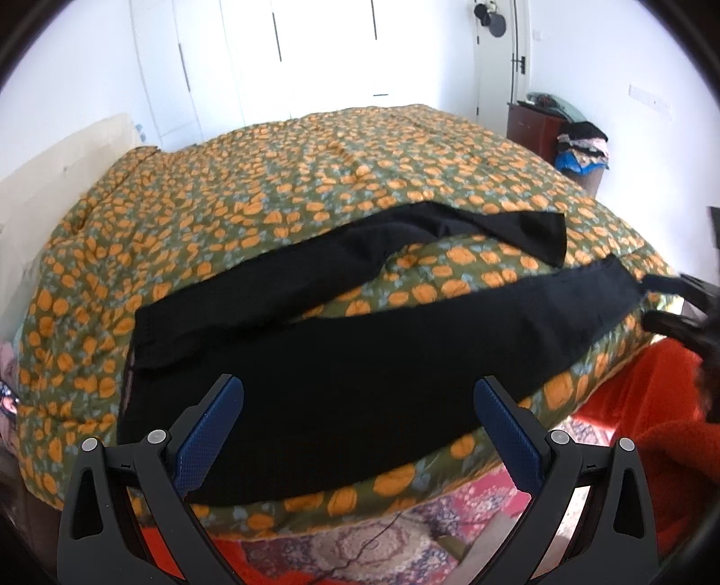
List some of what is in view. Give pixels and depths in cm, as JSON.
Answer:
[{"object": "dark red cabinet", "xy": [535, 126], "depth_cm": 141.0}, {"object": "green quilt", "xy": [278, 188], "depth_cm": 71.7}, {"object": "black pants", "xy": [341, 364], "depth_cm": 32.9}]

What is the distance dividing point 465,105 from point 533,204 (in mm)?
2819

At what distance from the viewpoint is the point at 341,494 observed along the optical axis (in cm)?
24.0

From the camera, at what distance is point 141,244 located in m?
0.624

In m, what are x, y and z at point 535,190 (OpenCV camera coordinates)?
(0.489, -0.292, 0.603)

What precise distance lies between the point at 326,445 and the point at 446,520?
1.762 ft

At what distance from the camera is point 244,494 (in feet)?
0.765

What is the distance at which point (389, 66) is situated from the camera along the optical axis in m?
1.931

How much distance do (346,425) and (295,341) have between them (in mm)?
133

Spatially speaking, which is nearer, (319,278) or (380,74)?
(319,278)

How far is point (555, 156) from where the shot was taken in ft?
4.831

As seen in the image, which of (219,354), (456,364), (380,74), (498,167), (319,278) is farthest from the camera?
(380,74)

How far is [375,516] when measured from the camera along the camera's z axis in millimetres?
227

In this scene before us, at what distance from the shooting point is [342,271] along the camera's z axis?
1.394 ft

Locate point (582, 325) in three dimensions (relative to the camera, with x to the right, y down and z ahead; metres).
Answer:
(0.323, 0.041, 0.299)

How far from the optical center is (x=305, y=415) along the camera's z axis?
0.290m

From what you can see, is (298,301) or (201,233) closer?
(298,301)

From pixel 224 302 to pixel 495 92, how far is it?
3232mm
